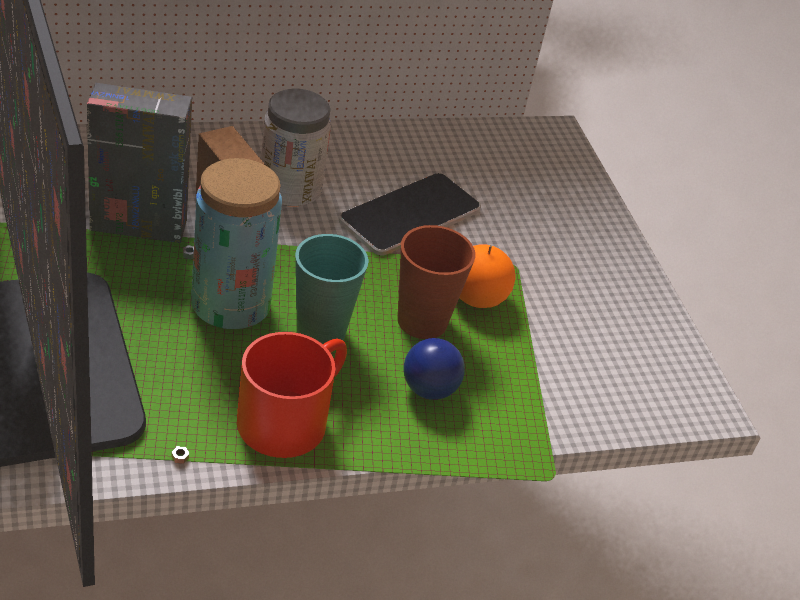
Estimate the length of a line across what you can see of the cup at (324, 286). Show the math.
Real size: about 6.0 cm
Edges: (296, 278), (357, 297)
Size in the image = sqrt((357 - 296)^2 + (297 - 278)^2) = 64 px
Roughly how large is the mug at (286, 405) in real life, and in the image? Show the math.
Real size: about 11.0 cm
Edges: (279, 457), (298, 333)
Size in the image = sqrt((298 - 279)^2 + (457 - 333)^2) = 125 px
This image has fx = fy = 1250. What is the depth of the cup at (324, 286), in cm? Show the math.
Distance from the camera = focal length * real size / size in the image = 1250 * 6.0 / 64 = 117.2 cm
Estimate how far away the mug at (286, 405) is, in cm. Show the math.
Distance from the camera = focal length * real size / size in the image = 1250 * 11.0 / 125 = 110.0 cm
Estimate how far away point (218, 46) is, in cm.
156.1
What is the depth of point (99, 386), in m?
1.104
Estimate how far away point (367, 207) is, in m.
1.351
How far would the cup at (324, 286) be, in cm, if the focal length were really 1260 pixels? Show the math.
Distance from the camera = focal length * real size / size in the image = 1260 * 6.0 / 64 = 118.1 cm
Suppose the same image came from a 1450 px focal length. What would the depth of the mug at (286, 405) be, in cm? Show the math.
Distance from the camera = focal length * real size / size in the image = 1450 * 11.0 / 125 = 127.6 cm
